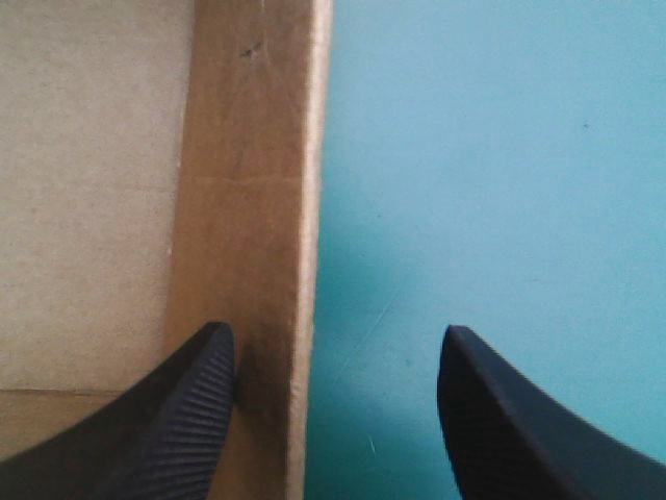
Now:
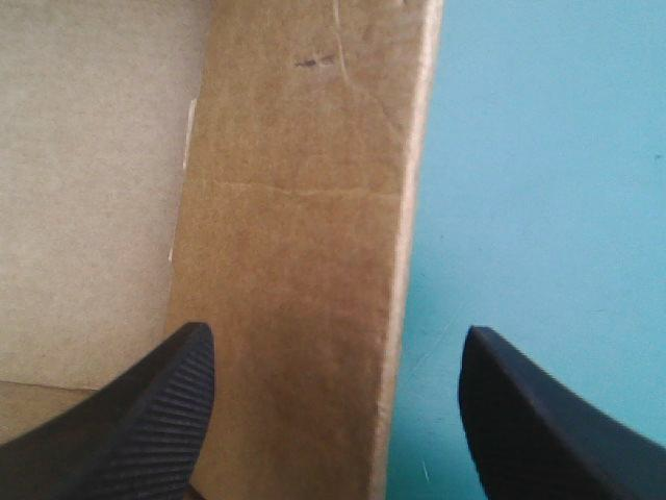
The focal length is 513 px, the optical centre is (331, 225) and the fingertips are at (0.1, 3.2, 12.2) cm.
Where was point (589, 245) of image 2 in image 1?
[522, 216]
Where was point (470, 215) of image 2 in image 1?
[406, 192]
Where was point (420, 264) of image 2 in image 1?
[359, 244]
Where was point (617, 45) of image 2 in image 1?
[539, 14]
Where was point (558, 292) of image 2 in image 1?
[493, 264]
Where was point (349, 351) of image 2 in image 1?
[270, 333]
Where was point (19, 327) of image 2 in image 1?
out of view
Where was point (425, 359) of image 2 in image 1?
[367, 337]
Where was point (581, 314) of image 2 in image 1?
[516, 285]
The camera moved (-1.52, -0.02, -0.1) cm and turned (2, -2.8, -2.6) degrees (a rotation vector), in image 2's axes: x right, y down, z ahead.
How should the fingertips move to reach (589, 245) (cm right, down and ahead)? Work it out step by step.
In image 1: (522, 216)
Lens distortion: small
With the camera's turn undone = (522, 216) rotated by (-2, 2.8, 2.6) degrees = (551, 243)
Parallax in x = 551 - 589 = -38 px
Pixels from centre = 551 - 331 = 220 px
Depth = (focal length · move right - pixels from centre · move ahead) / parallax = (513 · (-1.52) - 220 · (-0.1)) / (-38) = (-779.76 - (-22)) / (-38) = -757.76 / (-38) = 19.9 cm
Right of the camera = (x - centre x) · depth / focal length = (589 - 331) · 19.9 / 513 = 10.0 cm
Down from the camera = (y - centre y) · depth / focal length = (245 - 225) · 19.9 / 513 = 0.8 cm
Offset = (right, down, depth) - fingertips = (10.0, 0.8, 19.9) - (0.1, 3.2, 12.2) = (9.9, -2.4, 7.7) cm
If I closed now, would that point be between the fingertips? no
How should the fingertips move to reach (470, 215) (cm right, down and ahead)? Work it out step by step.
In image 1: (406, 192)
Lens distortion: small
With the camera's turn undone = (406, 192) rotated by (-2, 2.8, 2.6) degrees = (433, 214)
Parallax in x = 433 - 470 = -37 px
Pixels from centre = 433 - 331 = 102 px
Depth = (focal length · move right - pixels from centre · move ahead) / parallax = (513 · (-1.52) - 102 · (-0.1)) / (-37) = (-779.76 - (-10.2)) / (-37) = -769.56 / (-37) = 20.8 cm
Right of the camera = (x - centre x) · depth / focal length = (470 - 331) · 20.8 / 513 = 5.6 cm
Down from the camera = (y - centre y) · depth / focal length = (215 - 225) · 20.8 / 513 = -0.4 cm
Offset = (right, down, depth) - fingertips = (5.6, -0.4, 20.8) - (0.1, 3.2, 12.2) = (5.5, -3.6, 8.6) cm
If I closed now, would that point be between the fingertips? no
